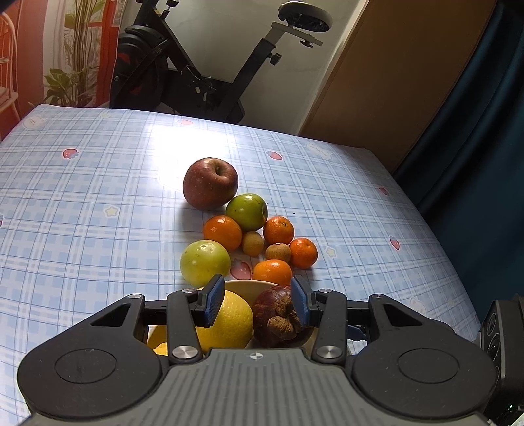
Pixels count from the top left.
the red apple @ (210, 185) measured width (cm): 6.4
the large orange @ (279, 229) width across (cm): 3.7
nearest to cam (the green apple @ (204, 258)|the large orange @ (279, 229)): green apple
the red apple @ (210, 185) camera distance (cm): 26.1
